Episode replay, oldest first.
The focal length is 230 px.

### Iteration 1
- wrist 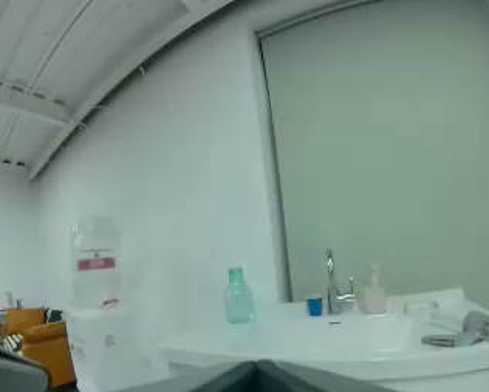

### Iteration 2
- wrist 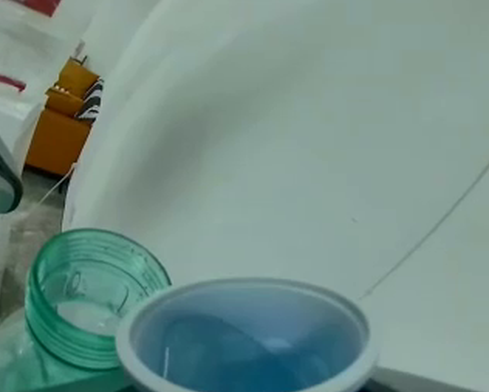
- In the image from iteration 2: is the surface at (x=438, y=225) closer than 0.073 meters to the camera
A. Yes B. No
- B
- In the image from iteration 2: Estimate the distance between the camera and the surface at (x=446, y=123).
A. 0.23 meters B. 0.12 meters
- B
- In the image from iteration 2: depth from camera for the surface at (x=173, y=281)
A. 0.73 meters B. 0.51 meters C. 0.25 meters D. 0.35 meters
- C
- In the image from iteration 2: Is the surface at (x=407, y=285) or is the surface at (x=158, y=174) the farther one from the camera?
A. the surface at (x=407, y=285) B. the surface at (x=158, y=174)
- B
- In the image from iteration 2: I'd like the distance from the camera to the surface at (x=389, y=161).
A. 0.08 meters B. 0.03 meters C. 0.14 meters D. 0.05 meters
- C
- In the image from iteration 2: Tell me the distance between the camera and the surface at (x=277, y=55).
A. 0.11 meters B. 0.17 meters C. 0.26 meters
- C
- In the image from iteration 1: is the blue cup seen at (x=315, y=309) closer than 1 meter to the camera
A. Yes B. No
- A
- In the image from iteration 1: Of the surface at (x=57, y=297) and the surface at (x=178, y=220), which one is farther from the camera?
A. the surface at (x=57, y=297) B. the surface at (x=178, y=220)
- A
